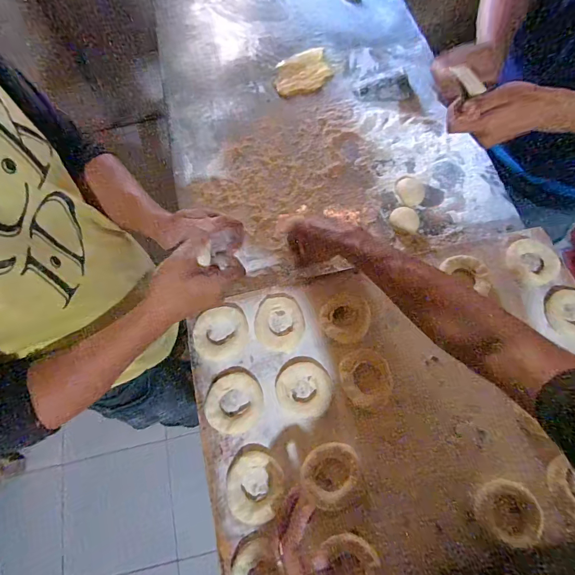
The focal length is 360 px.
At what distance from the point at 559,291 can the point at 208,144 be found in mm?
710

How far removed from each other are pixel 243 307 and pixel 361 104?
55.3 centimetres

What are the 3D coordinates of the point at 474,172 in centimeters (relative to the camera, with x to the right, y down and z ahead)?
(37.9, -23.4, 73.5)

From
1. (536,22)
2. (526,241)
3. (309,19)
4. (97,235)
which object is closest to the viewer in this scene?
(97,235)

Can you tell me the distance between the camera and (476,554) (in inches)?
17.55

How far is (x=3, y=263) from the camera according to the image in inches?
14.76

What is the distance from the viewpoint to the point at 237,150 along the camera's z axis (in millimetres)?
774

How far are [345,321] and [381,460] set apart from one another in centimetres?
19.2

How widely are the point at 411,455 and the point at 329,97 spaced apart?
2.424 feet

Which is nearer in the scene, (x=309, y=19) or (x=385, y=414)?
(x=385, y=414)

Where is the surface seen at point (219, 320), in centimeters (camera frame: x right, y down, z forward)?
(-10.4, 5.0, 54.9)

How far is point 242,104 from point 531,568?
927mm

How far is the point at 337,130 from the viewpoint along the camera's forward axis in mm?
781

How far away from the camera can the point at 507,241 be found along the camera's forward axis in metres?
0.595

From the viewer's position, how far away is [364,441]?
489mm

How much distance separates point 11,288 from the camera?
0.386 metres

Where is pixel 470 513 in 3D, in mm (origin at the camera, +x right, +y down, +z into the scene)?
(235, 291, 467)

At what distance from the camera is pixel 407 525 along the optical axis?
0.457m

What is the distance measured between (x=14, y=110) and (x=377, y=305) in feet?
1.699

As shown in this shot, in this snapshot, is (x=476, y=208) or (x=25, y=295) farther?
(x=476, y=208)

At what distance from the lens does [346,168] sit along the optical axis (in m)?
0.750

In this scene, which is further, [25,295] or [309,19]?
[309,19]

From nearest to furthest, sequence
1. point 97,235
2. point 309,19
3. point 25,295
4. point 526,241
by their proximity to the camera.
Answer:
point 25,295 → point 97,235 → point 526,241 → point 309,19
